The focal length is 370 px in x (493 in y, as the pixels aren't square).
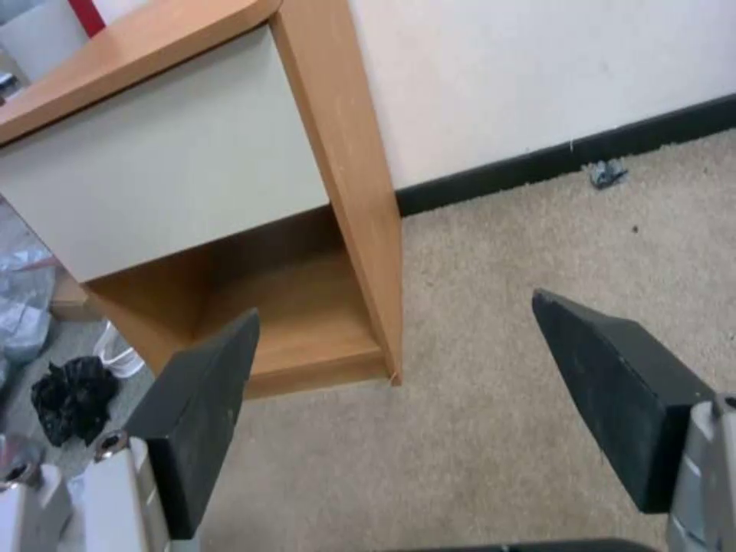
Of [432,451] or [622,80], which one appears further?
[622,80]

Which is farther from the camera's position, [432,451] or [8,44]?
[8,44]

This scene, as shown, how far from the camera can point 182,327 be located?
694 millimetres

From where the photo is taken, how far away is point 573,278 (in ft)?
1.993

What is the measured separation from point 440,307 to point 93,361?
0.716 metres

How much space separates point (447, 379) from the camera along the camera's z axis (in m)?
0.584

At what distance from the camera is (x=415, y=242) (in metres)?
0.765

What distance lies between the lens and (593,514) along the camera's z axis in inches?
16.96

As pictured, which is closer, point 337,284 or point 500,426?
point 500,426

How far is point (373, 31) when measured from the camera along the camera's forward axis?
626mm

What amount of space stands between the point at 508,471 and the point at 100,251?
0.573 m

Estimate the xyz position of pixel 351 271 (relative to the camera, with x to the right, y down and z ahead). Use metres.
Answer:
(-0.034, -0.007, 0.700)

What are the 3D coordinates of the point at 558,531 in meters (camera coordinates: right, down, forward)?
(0.222, 0.225, 0.431)

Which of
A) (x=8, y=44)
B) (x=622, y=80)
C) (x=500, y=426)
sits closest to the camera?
(x=500, y=426)

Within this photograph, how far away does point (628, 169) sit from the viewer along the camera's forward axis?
694 mm

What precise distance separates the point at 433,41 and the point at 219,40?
1.388ft

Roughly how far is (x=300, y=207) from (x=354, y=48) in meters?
0.286

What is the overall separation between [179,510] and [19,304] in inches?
48.84

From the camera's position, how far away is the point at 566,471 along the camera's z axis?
46.4 centimetres

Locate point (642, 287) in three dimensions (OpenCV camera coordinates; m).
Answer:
(0.417, 0.013, 0.563)

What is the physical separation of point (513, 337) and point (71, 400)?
83.6cm

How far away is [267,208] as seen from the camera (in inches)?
16.92

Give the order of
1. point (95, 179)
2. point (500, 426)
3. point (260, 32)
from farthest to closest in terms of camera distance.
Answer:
point (500, 426)
point (95, 179)
point (260, 32)
